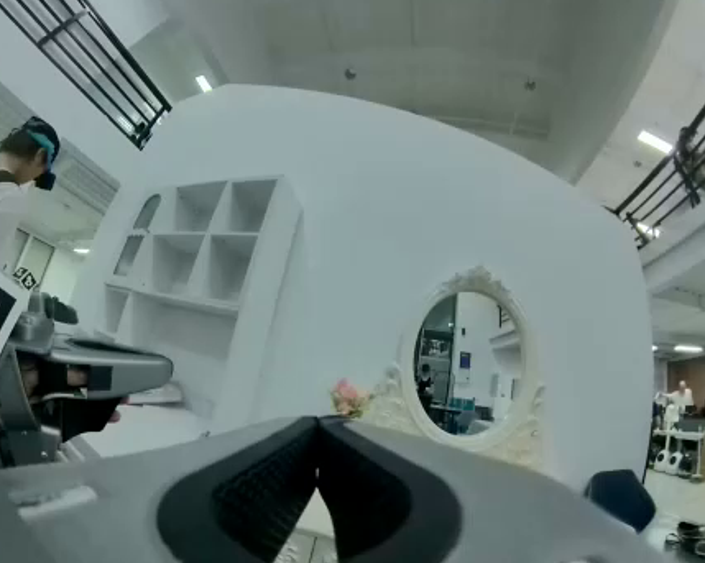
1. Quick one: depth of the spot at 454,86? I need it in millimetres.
The depth is 3503 mm.
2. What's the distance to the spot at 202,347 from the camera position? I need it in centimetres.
I'd estimate 103.6 cm.
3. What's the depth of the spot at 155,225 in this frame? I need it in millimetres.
That's 1075 mm.
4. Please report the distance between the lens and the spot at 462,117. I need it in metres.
About 3.903 m from the camera.
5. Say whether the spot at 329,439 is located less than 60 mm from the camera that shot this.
no
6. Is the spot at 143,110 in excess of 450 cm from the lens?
no
